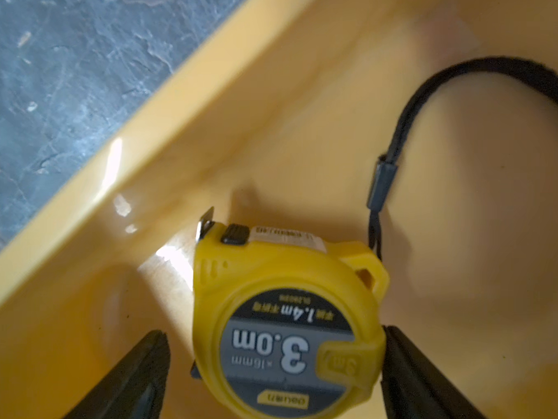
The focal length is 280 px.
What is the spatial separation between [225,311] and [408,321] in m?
0.083

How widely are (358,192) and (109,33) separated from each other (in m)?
0.105

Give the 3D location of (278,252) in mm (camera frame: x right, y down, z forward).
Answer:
(0, 12, 81)

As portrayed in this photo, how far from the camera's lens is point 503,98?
0.098 m

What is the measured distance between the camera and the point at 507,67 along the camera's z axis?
3.77 inches

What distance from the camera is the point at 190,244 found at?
11.1 centimetres

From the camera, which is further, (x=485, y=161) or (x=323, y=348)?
(x=485, y=161)

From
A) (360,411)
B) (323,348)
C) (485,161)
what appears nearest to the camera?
(323,348)

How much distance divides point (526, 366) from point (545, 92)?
108 mm

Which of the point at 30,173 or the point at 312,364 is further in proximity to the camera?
the point at 30,173

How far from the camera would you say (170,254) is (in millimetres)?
112

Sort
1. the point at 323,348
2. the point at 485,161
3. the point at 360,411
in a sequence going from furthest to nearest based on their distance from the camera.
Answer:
the point at 360,411, the point at 485,161, the point at 323,348

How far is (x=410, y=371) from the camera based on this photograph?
0.247 ft

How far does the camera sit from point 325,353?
83 millimetres

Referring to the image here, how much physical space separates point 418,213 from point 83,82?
13.4 centimetres

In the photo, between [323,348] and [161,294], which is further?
[161,294]

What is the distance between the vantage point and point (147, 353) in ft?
0.241

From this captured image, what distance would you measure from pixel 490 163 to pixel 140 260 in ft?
0.455

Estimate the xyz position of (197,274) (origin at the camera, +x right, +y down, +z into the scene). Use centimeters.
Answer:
(-2.4, 1.8, 8.2)

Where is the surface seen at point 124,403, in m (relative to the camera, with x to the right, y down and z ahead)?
(-0.035, 0.041, 0.064)

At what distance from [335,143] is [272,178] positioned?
26mm

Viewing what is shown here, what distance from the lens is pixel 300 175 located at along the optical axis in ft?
0.341

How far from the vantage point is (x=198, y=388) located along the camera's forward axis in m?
0.129
